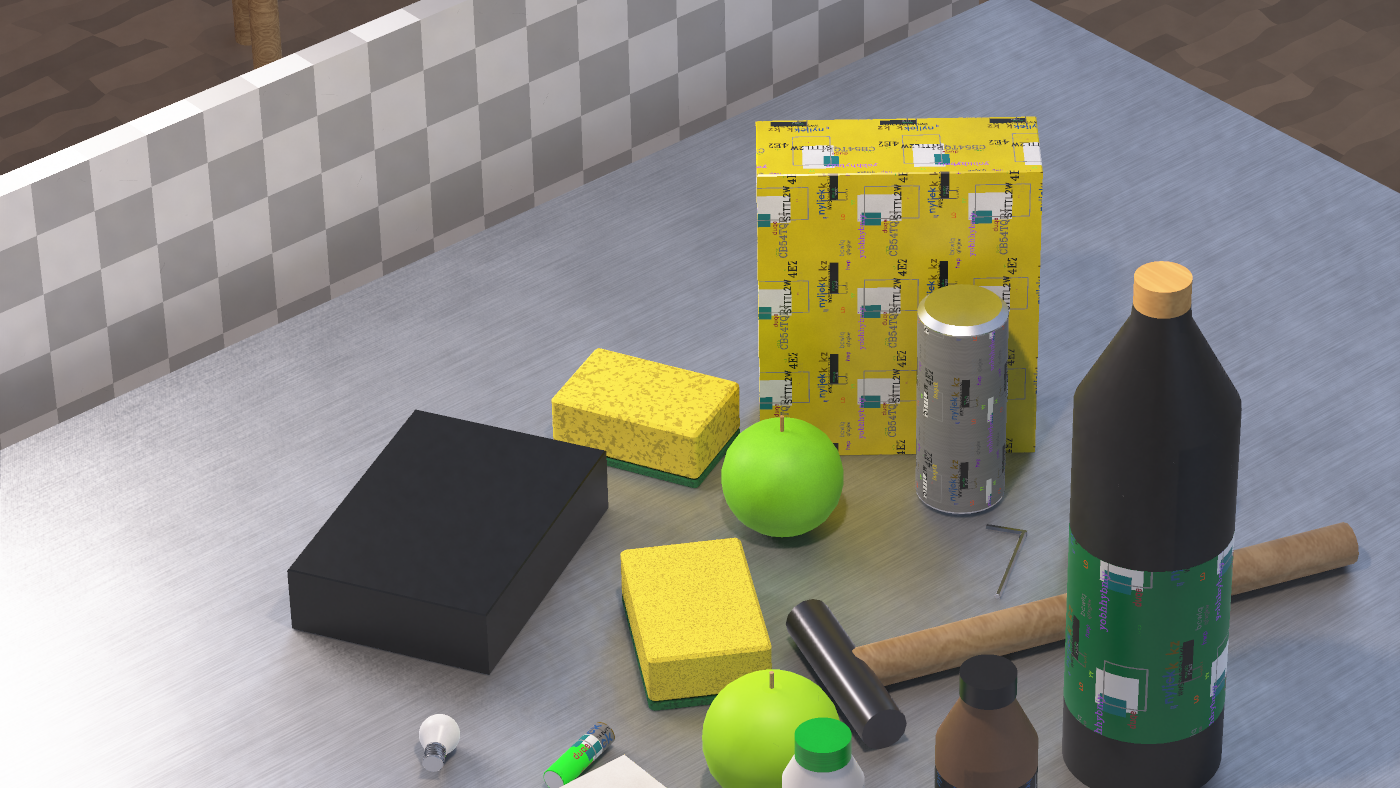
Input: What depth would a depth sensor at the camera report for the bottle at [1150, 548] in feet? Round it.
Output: Looks like 8ft.
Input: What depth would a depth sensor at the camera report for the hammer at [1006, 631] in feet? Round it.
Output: Looks like 9ft.
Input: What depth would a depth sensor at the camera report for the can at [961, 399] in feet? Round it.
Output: Looks like 9ft.
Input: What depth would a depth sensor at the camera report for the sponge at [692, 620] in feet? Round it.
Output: Looks like 8ft.
